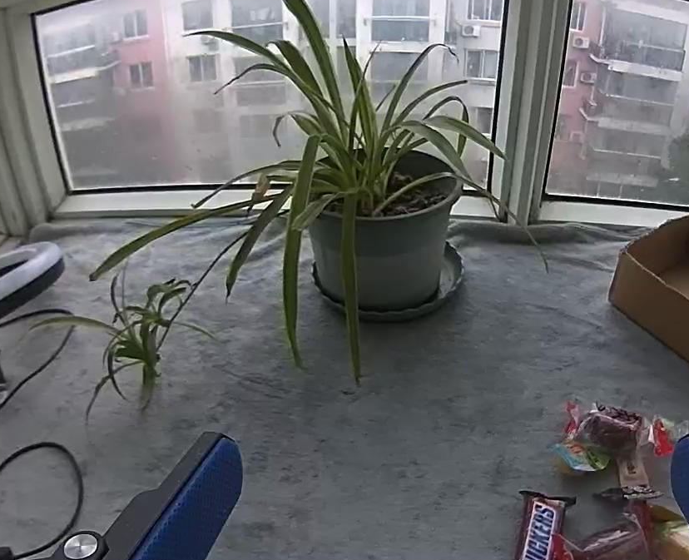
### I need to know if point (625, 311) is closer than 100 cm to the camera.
Yep.

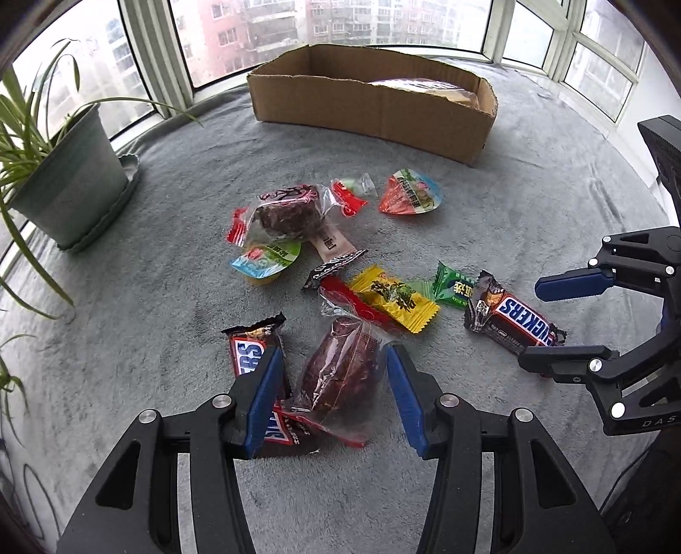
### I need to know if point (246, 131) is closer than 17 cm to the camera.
Nope.

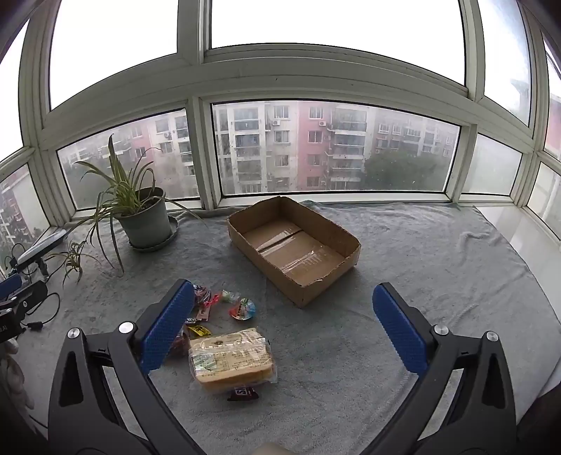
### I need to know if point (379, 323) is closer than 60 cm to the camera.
Yep.

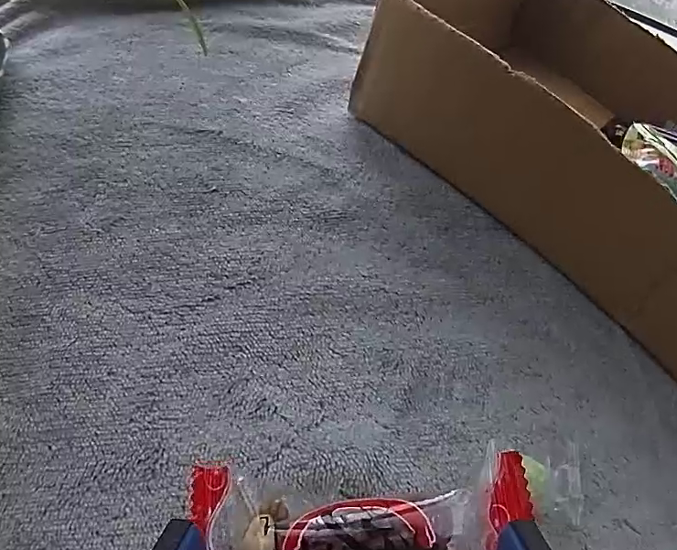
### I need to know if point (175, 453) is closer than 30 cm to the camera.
Yep.

